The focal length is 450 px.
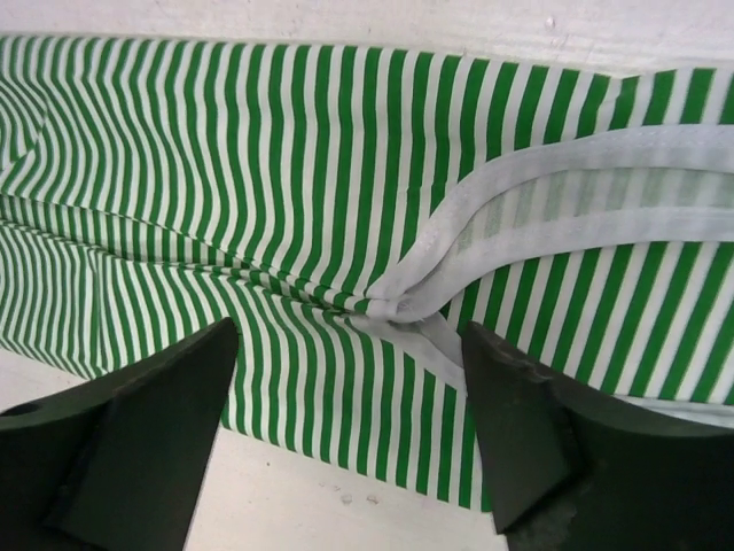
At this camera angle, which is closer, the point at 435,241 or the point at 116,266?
the point at 435,241

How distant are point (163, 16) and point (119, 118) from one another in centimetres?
5.3

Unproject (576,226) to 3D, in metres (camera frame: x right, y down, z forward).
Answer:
(0.075, -0.020, 0.161)

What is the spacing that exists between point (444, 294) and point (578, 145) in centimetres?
7.4

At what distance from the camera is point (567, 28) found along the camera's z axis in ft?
0.48

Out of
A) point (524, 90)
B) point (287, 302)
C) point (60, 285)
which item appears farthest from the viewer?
point (60, 285)

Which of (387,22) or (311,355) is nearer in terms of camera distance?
(387,22)

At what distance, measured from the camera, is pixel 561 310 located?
0.17 m

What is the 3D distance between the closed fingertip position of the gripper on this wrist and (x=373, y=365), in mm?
63

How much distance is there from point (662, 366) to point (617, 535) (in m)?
0.13

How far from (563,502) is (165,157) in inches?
8.58

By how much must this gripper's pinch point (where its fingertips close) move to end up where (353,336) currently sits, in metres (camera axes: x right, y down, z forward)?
(0.000, 0.009, 0.059)

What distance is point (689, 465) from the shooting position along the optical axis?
46mm

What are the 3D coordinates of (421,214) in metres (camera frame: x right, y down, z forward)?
(0.022, -0.027, 0.181)

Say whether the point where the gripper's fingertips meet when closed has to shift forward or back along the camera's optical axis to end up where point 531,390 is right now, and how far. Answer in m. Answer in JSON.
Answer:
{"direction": "back", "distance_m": 0.062}

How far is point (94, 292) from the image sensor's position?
0.857 ft

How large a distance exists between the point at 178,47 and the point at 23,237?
6.49 inches

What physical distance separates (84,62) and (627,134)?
0.24 meters

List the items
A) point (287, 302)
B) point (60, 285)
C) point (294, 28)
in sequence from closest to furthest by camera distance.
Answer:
point (294, 28), point (287, 302), point (60, 285)

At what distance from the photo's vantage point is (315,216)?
0.20 m

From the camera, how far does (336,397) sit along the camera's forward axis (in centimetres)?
22.1

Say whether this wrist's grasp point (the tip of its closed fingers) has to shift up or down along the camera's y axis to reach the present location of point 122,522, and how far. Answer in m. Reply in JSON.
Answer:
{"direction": "down", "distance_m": 0.026}

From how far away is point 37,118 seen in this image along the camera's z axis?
242mm

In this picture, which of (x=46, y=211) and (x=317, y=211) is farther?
(x=46, y=211)

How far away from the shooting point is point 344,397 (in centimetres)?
21.9

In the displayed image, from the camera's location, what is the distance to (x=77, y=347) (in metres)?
0.28

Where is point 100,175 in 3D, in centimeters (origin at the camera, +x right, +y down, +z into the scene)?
(-14.3, -5.7, 23.8)
